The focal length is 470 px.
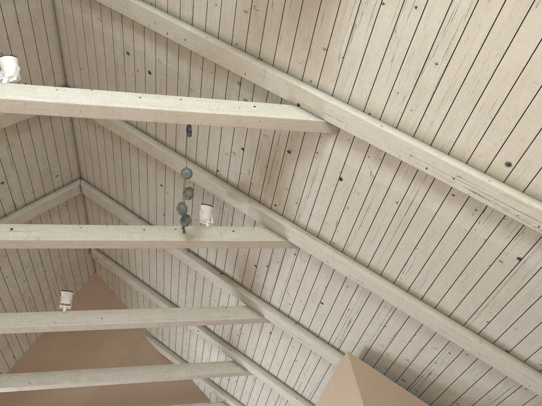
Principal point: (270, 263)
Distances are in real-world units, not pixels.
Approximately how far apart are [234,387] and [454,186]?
2268 mm

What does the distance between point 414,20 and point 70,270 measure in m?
2.75

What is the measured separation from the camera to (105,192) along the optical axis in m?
2.76

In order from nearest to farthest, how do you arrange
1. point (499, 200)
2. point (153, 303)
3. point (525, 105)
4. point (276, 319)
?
point (525, 105) → point (499, 200) → point (276, 319) → point (153, 303)

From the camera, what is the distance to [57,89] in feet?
4.69

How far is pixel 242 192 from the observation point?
6.83ft

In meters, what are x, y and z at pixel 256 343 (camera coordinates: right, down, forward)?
(-0.09, 0.47, 2.76)

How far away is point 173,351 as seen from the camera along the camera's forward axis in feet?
11.5

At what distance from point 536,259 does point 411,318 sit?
0.57m

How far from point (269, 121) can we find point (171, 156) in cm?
76

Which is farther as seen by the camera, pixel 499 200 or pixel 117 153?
pixel 117 153

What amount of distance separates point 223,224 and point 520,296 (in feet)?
4.37

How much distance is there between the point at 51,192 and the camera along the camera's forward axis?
270cm

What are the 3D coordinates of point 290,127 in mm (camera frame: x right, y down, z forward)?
(68, -466, 1590)

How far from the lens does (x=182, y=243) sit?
194 centimetres

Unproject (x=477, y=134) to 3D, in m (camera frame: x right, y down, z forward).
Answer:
(0.61, -0.38, 1.37)

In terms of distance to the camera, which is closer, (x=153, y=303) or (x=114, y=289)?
(x=153, y=303)

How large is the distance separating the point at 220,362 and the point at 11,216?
4.80ft

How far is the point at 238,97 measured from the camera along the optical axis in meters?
1.80

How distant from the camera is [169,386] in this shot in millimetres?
3571

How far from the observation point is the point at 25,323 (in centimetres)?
221

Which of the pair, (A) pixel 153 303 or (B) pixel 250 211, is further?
(A) pixel 153 303

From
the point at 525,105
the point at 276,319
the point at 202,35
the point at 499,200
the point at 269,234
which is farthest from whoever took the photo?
the point at 276,319
